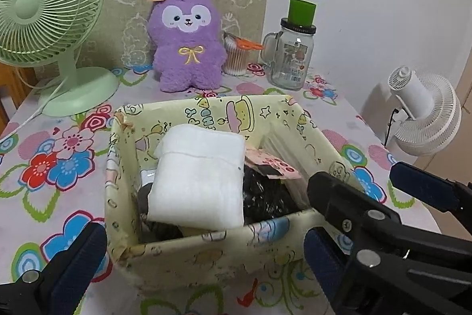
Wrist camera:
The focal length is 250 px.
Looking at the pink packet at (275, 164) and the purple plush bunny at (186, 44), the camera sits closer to the pink packet.
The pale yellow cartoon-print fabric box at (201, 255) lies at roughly 0.144 m from the camera.
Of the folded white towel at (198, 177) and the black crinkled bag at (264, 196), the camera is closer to the folded white towel.
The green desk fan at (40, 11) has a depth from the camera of 0.225 m.
